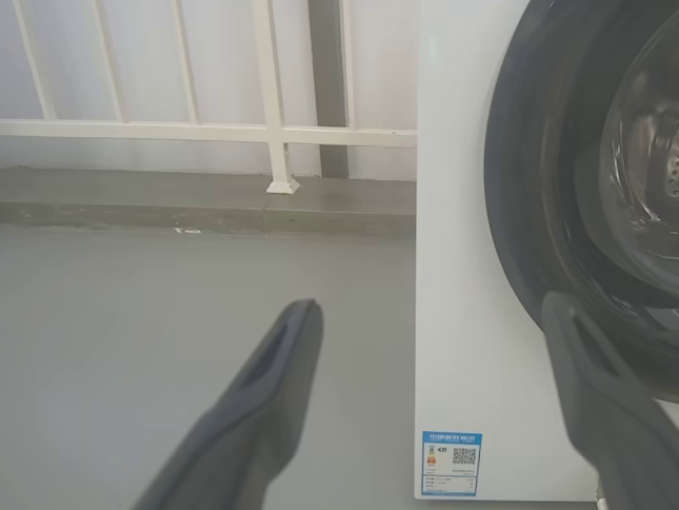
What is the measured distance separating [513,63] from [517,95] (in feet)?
0.074

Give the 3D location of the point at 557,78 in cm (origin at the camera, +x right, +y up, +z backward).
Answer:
(15.9, 13.1, -36.1)

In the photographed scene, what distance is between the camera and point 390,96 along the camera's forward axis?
4.256 ft

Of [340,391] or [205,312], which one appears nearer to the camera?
[340,391]

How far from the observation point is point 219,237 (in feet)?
4.493

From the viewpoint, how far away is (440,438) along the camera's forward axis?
0.562m

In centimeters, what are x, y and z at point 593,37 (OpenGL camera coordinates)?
(18.1, 15.8, -34.7)

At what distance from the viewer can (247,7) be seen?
48.79 inches

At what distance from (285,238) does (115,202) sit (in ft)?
1.394

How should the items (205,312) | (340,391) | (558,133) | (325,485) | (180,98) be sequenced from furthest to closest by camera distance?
(180,98) → (205,312) → (340,391) → (325,485) → (558,133)

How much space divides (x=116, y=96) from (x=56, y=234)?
371mm

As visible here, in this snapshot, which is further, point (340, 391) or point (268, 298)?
point (268, 298)

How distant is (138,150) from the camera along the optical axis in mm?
1524

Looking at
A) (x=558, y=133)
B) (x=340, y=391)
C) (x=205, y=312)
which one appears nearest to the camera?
(x=558, y=133)

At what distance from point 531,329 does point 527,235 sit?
116mm

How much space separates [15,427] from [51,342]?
205mm

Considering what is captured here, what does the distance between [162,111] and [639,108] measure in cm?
121.2

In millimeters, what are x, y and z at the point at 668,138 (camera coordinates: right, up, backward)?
(291, 104, -415)

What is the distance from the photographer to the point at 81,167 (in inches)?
61.95

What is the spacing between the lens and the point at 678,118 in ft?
1.333

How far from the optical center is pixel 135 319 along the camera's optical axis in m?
1.063

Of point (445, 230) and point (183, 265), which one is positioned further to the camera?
point (183, 265)

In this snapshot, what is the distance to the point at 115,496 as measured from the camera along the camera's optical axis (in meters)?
0.703
